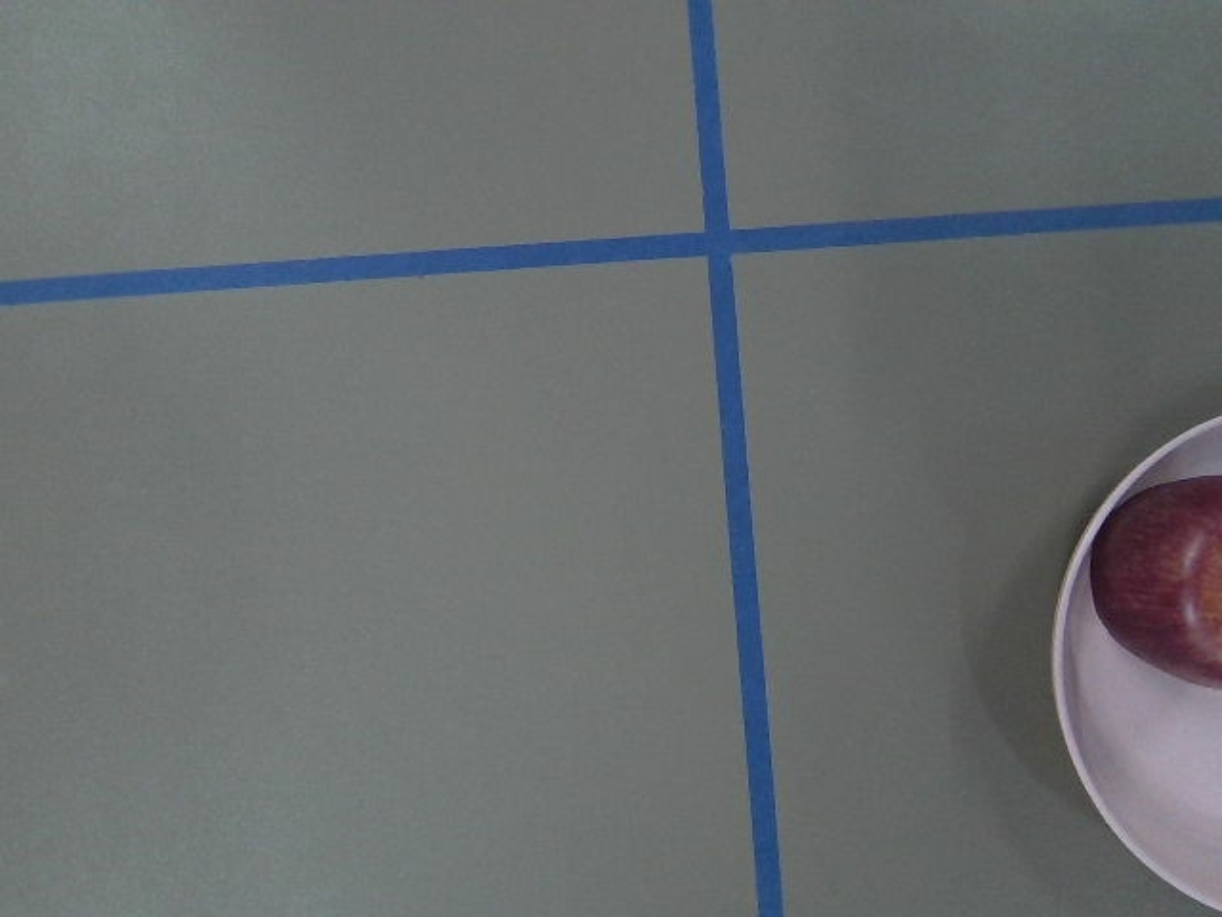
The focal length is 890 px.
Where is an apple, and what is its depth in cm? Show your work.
Pixel: (1156, 553)
Opposite edges: (1156, 486), (1156, 665)
Size in pixels = 665 − 486 = 179 px
Real size ≈ 6.6 cm
Distance = focal length × real size ÷ size in pixels = 890 × 6.6 ÷ 179 = 32.8 cm
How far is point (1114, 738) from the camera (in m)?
0.35
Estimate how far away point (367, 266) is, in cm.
36.2
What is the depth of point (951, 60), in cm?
36.6
